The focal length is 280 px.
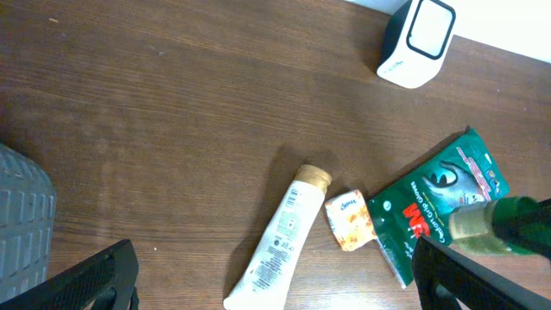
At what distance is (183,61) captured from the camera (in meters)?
0.385

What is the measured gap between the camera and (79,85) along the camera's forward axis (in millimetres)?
341

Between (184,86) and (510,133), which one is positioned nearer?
(184,86)

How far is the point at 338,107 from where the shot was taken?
1.482ft

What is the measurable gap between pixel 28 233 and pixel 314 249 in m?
0.319

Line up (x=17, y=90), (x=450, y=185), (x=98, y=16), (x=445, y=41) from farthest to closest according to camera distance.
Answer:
1. (x=450, y=185)
2. (x=445, y=41)
3. (x=98, y=16)
4. (x=17, y=90)

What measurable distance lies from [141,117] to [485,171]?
57.9 centimetres

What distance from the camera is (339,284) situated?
0.405m

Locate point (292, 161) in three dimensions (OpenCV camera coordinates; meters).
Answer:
(0.025, 0.009, 0.412)

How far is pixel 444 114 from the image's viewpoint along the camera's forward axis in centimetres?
52.3

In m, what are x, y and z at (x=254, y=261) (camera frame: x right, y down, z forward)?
(-0.027, 0.134, 0.352)

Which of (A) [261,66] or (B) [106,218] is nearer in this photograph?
(B) [106,218]

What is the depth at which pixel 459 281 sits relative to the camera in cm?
7.2

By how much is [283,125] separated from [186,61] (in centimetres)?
16.2

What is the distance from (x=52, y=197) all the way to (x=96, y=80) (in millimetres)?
147

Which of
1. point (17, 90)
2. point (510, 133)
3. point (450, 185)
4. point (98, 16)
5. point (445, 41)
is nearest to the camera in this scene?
point (17, 90)

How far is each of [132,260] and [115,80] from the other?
33.0 cm

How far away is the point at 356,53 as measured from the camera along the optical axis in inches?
18.92

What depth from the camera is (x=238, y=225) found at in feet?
1.225

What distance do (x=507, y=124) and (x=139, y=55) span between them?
2.281 ft

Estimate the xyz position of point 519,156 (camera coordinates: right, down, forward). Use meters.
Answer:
(0.503, 0.004, 0.571)

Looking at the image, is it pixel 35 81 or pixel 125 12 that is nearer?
pixel 35 81

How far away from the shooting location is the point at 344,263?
41.2 centimetres
